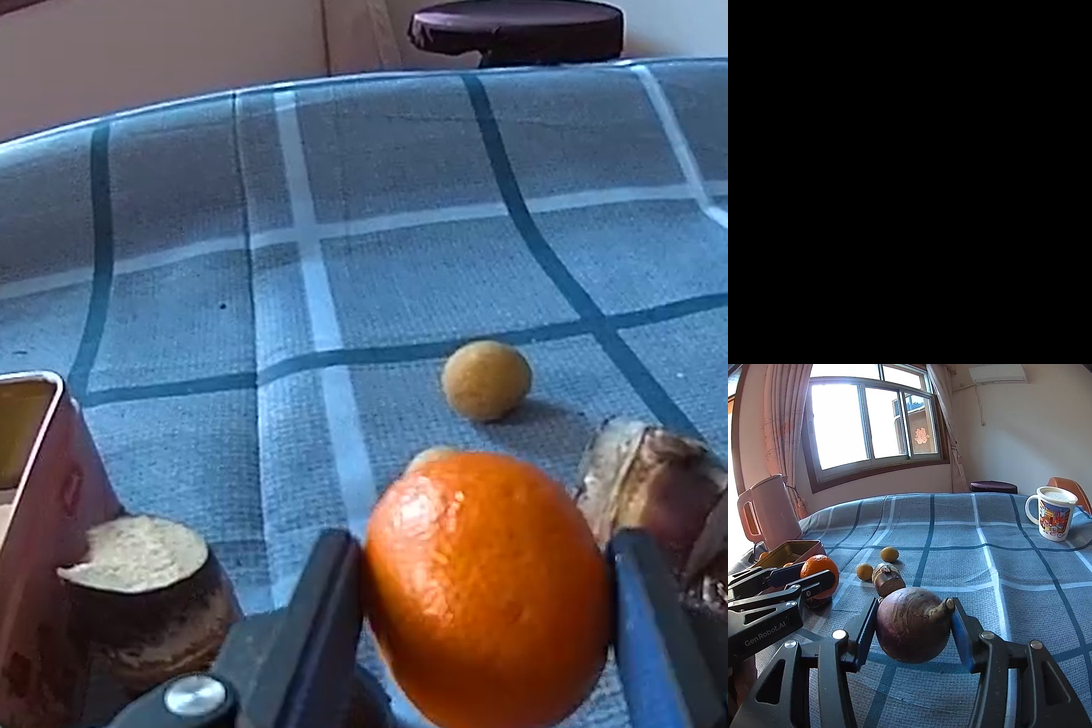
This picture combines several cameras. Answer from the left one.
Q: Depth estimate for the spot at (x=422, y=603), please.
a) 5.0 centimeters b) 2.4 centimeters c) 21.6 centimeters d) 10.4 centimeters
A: d
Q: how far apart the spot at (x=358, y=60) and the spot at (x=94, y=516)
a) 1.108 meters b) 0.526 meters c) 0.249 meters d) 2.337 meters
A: d
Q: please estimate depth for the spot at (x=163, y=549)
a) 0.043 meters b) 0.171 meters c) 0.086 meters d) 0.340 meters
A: b
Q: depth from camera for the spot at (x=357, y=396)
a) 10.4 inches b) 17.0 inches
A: a
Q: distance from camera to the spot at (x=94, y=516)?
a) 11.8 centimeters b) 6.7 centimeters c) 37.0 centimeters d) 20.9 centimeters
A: d
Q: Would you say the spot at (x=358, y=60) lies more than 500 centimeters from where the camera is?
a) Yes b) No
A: b
